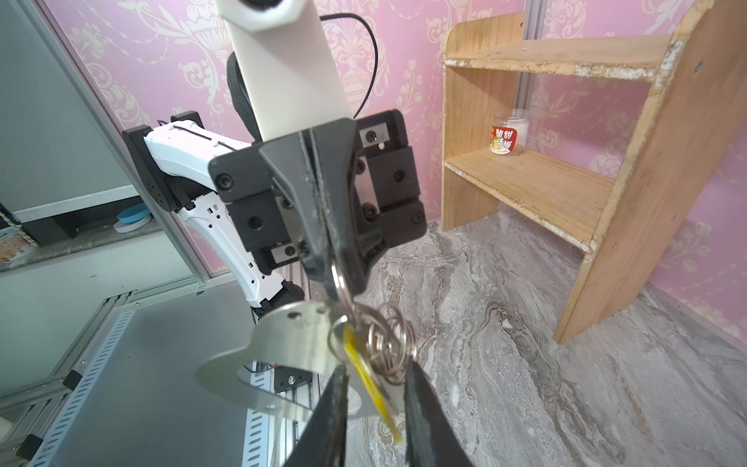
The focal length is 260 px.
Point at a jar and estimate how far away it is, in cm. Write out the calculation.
Location: (509, 132)
Endpoints: (491, 130), (527, 133)
Size in the image = √((527 - 491)² + (133 - 130)²) = 36 px
Real size ≈ 8.3 cm
Distance = focal length × real size / size in the image = 260 × 8.3 / 36 = 59.9 cm
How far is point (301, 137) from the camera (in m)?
0.11
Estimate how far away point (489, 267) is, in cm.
66.3
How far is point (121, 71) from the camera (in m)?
0.53
